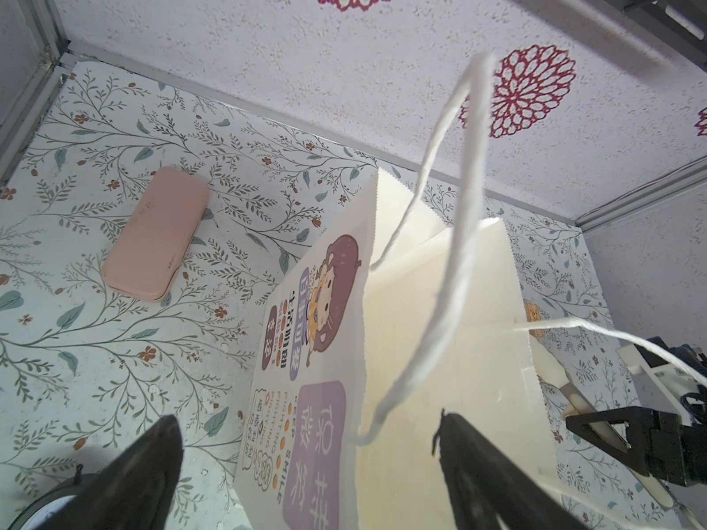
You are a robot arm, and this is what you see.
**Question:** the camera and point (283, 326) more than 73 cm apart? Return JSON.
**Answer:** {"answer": false}

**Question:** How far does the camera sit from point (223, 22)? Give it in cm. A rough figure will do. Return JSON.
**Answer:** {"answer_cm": 42}

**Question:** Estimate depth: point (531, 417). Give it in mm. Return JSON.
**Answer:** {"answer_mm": 181}

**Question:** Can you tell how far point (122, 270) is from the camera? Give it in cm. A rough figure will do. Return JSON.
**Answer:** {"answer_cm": 30}

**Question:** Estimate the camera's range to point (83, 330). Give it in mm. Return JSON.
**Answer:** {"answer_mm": 290}

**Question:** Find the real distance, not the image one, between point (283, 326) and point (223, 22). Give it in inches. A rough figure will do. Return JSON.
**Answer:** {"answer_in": 17}

